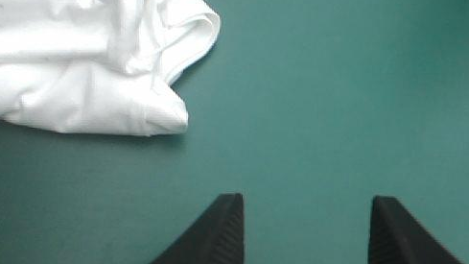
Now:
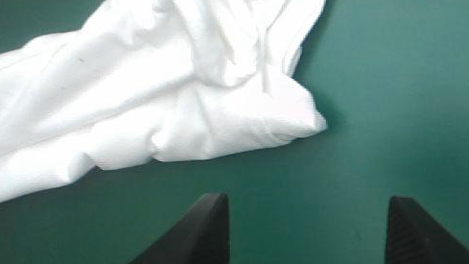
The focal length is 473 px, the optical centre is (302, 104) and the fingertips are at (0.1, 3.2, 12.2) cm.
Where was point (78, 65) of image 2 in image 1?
out of view
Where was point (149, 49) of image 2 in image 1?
[67, 24]
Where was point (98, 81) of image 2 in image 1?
[0, 29]
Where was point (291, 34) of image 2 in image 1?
[178, 60]
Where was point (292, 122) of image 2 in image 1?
[169, 114]
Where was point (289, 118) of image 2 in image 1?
[167, 111]
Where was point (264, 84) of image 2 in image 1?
[152, 83]
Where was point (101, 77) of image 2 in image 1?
[6, 27]
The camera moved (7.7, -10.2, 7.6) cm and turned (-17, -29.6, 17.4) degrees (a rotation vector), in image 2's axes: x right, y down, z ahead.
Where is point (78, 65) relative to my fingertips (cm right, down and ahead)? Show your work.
Match in image 1: out of view, so can't triangulate
Depth by eye ≈ 33.3 cm
Right of the camera ≈ -15.6 cm
Down from the camera ≈ -2.7 cm
From the fingertips = (right, down, depth) - fingertips = (-15.6, -2.7, 33.3) - (0.1, 3.2, 12.2) = (-15.7, -5.9, 21.1) cm
Would closing now pinch that exact spot? no
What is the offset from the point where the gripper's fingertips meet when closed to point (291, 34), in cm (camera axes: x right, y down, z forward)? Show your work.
Match in image 1: (178, 60)
Lens distortion: small
With the camera's turn undone = (178, 60) rotated by (17, 29.6, -17.4) degrees = (395, -86)
Disparity in y = -86 - 34 = -120 px
Pixels from centre = -86 - 104 = -190 px
Depth = (focal length × move down - pixels from centre × move ahead) / disparity = (473 × (-10.2) - (-190) × 7.6) / (-120) = (-4824.6 - (-1444)) / (-120) = -3380.6 / (-120) = 28.2 cm
Right of the camera = (x - centre x) × depth / focal length = (291 - 302) × 28.2 / 473 = -0.7 cm
Down from the camera = (y - centre y) × depth / focal length = (34 - 104) × 28.2 / 473 = -4.2 cm
From the fingertips = (right, down, depth) - fingertips = (-0.7, -4.2, 28.2) - (0.1, 3.2, 12.2) = (-0.8, -7.4, 16.0) cm
Would closing now pinch that exact spot? no
